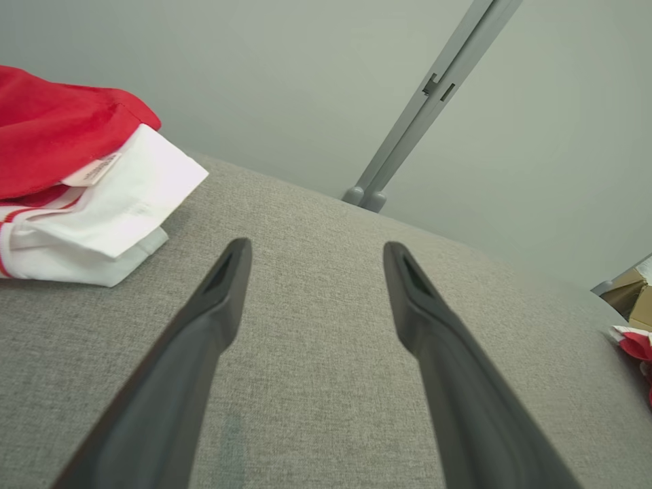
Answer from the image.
How far is pixel column 409, row 181 from me, looking through this camera? Tell me briefly.
Close to 25.3in.
What's the range from the camera to pixel column 607, row 98? Answer in a sentence.
The depth is 22.5in.
Quick one: how much further out is pixel column 324, row 187 than pixel column 68, row 104? Answer in a sentence.
It's 17.4in farther away.
Compute the norm of the vector from pixel column 523, row 163 to pixel column 607, row 98. Tell me briefly.
Somewhere around 6.4in.
What distance separates pixel column 523, row 163 from the camera? Tell me briefly.
About 25.3in from the camera.
What depth does the camera see pixel column 610, row 56 at? Tell me briefly.
About 20.5in from the camera.
